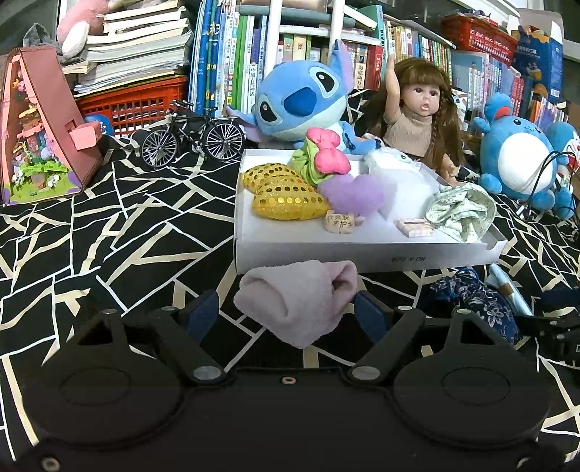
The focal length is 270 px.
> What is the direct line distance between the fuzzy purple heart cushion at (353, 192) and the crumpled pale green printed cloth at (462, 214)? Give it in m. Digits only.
0.131
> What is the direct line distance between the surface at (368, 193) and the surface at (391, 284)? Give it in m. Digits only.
0.111
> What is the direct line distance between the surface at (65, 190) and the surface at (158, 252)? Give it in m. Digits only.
0.239
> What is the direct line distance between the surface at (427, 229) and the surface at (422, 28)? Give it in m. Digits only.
0.485
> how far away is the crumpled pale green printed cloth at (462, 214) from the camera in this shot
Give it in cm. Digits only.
26.0
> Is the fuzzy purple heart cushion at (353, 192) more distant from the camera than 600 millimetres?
No.
